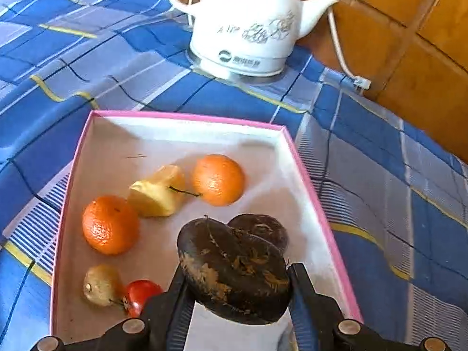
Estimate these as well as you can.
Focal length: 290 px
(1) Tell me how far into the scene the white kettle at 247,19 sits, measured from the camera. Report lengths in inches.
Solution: 12.5 inches
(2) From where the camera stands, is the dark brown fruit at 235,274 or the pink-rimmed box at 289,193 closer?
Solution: the dark brown fruit
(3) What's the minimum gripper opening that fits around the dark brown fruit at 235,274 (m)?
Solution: 0.043 metres
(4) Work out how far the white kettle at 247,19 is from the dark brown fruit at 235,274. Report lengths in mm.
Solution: 330 millimetres
